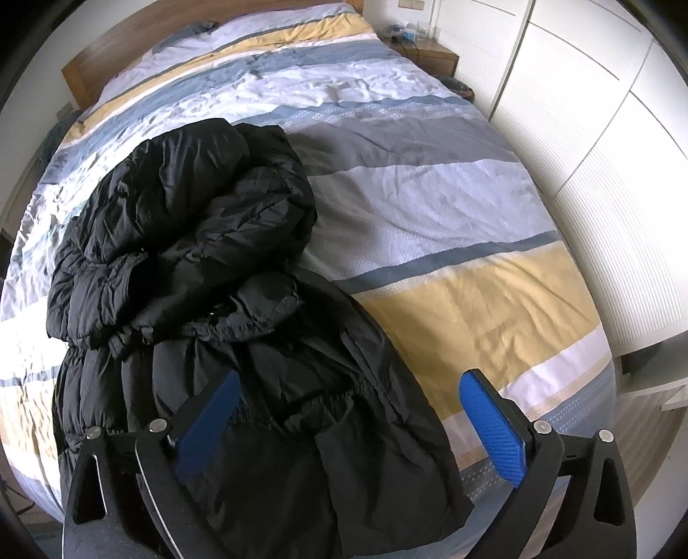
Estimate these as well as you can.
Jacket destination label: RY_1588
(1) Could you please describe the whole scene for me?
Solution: A black padded jacket lies spread out on a bed with striped bedding in grey, white, blue and yellow. The bed has a wooden headboard, with a small wooden nightstand beside it and white wardrobe doors along the right. Two dark gripper fingers with blue pads reach in from the bottom of the view.
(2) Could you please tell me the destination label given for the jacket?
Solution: The destination label for the jacket is RY_1588.
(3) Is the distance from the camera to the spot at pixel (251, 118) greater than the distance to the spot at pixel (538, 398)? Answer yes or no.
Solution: yes
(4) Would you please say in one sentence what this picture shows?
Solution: The picture shows a bedroom where a gripper with blue pads is held over a black puffy jacket on a striped bed.
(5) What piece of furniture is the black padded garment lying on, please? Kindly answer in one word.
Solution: Bed
